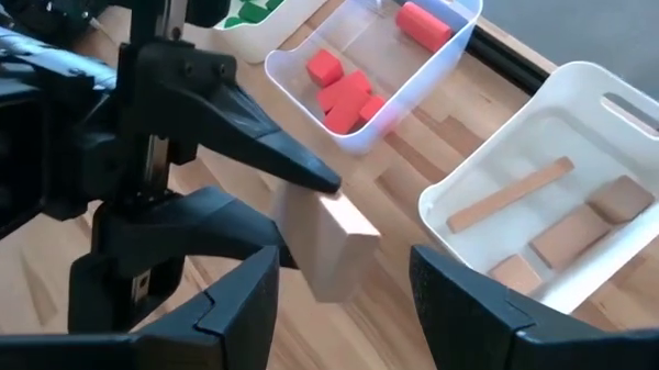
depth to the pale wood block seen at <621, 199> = 31.7 centimeters
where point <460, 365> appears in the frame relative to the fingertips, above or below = below
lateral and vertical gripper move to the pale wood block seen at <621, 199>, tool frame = 26.3 centimeters right; 5.6 centimeters down
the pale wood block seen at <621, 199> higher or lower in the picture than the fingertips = higher
